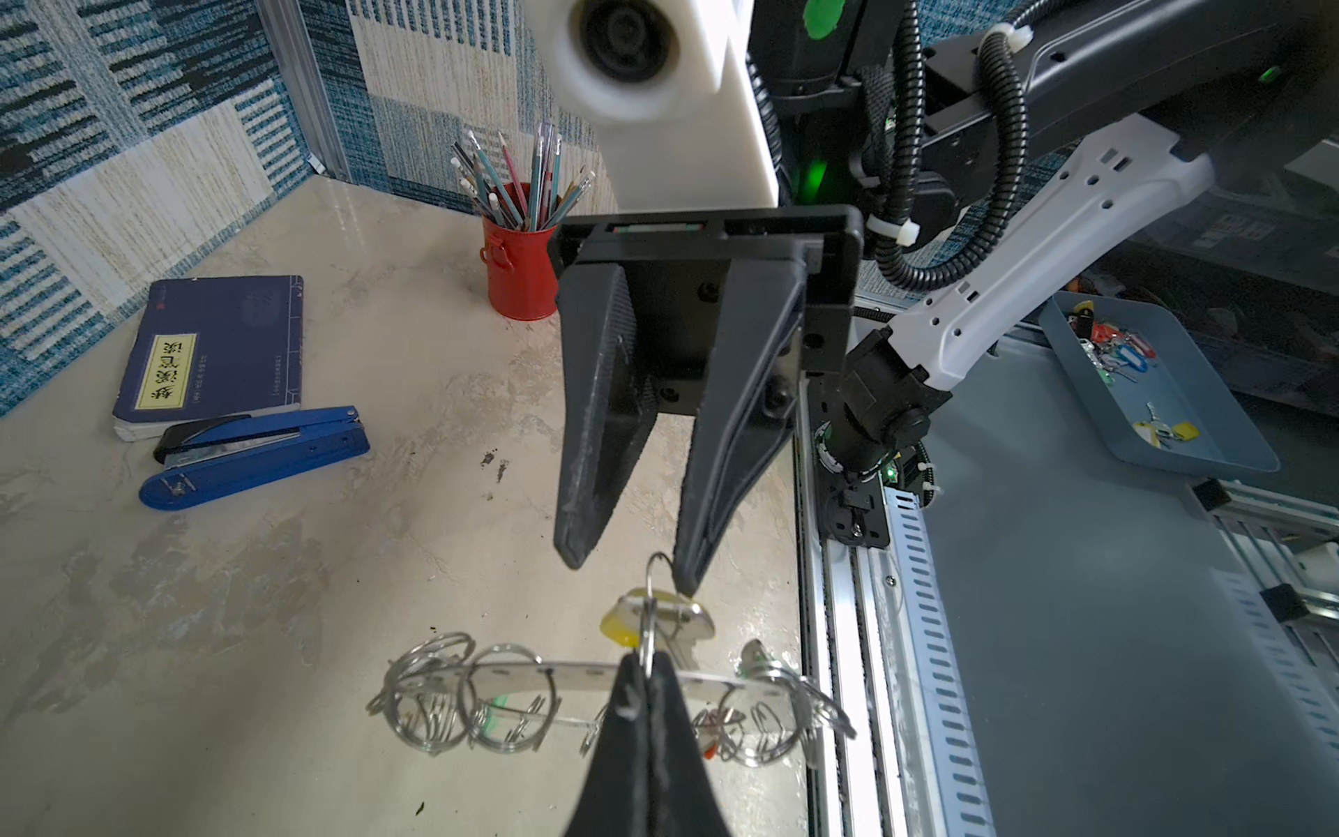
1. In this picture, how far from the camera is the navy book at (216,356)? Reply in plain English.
The range from the camera to the navy book at (216,356) is 18.0 inches.
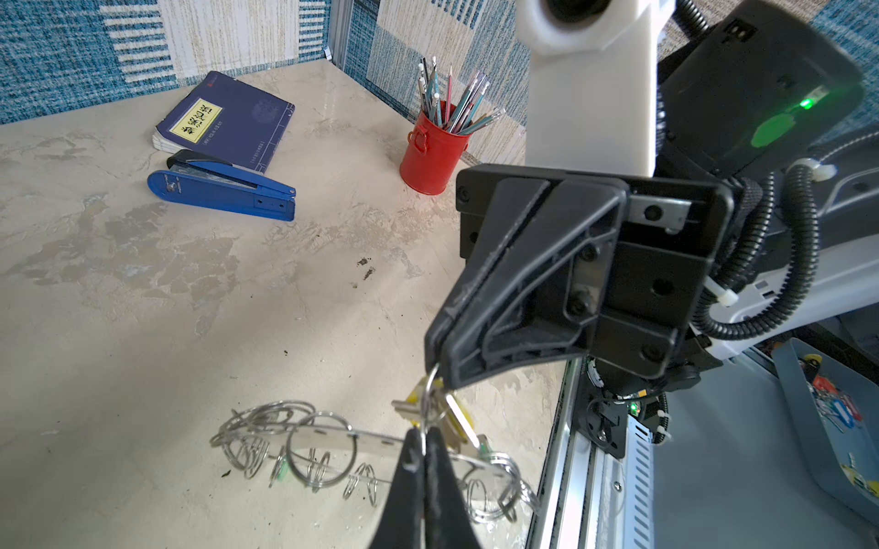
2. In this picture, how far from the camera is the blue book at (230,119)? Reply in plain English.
The range from the camera to the blue book at (230,119) is 18.2 inches.
